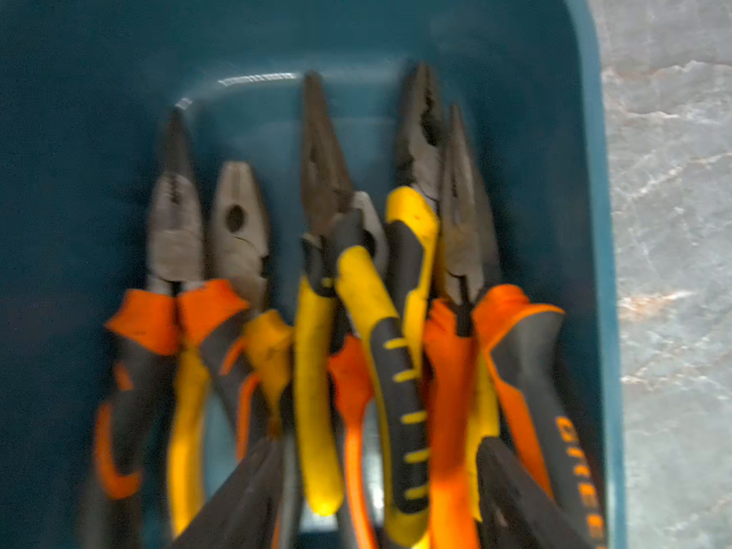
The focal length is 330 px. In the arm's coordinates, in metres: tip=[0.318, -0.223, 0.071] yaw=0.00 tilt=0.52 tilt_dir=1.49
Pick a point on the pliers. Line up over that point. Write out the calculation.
Pliers: at (340, 272)
Where the gripper would land: (372, 452)
Offset right in the picture ≈ -0.010 m
Offset up in the picture ≈ 0.050 m
Picture right, in the arm's axes = (cos(yaw), sin(yaw)) = (cos(0.00), sin(0.00)) = (1.000, 0.000)
Picture up, in the arm's axes = (-sin(yaw), cos(yaw)) = (0.000, 1.000)
Move = offset right × picture right + offset up × picture up = -0.010 × (1.000, 0.000) + 0.050 × (0.000, 1.000) = (-0.010, 0.050) m
Goal = tip + move = (0.318, -0.223) + (-0.010, 0.050) = (0.308, -0.173) m
Length of the move = √((-0.010)² + 0.050²) = 0.051 m
Lined up before moving (within 0.02 m)? 0.051 ≥ 0.02, so no
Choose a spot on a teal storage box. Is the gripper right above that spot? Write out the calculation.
Teal storage box: at (82, 56)
Where the gripper would land: (372, 452)
Offset right in the picture ≈ -0.090 m
Offset up in the picture ≈ 0.113 m
Picture right, in the arm's axes = (cos(yaw), sin(yaw)) = (cos(0.00), sin(0.00)) = (1.000, 0.000)
Picture up, in the arm's axes = (-sin(yaw), cos(yaw)) = (0.000, 1.000)
Move = offset right × picture right + offset up × picture up = -0.090 × (1.000, 0.000) + 0.113 × (0.000, 1.000) = (-0.090, 0.113) m
Goal = tip + move = (0.318, -0.223) + (-0.090, 0.113) = (0.228, -0.110) m
Length of the move = √((-0.090)² + 0.113²) = 0.144 m
Lined up (within 0.02 m)? 0.144 ≥ 0.02, so no
